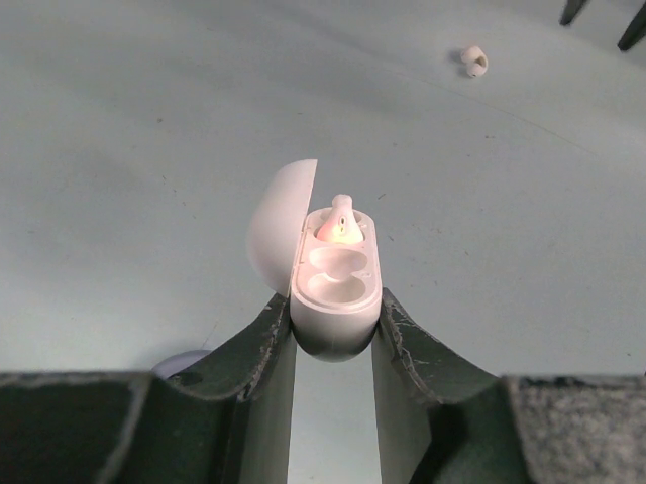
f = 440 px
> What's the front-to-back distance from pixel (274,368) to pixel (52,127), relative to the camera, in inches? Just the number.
12.5
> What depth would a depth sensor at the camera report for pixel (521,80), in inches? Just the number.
15.3
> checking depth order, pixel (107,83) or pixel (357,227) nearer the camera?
pixel (357,227)
